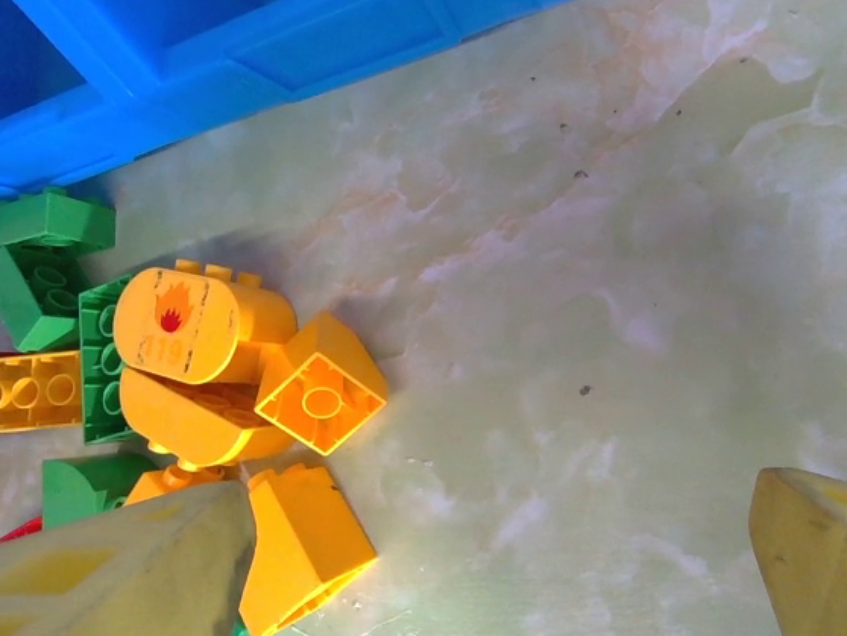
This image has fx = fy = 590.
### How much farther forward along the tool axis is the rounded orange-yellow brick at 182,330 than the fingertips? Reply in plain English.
Still 115 millimeters.

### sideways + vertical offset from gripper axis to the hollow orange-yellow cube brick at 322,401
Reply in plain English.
Move the gripper 59 millimeters left and 52 millimeters down.

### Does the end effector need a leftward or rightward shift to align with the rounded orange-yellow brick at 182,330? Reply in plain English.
left

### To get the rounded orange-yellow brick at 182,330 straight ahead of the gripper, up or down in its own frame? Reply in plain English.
For pointing at the rounded orange-yellow brick at 182,330, the required vertical shift in the tool frame is down.

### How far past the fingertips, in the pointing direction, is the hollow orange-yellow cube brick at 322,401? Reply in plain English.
That'd be 95 millimeters.

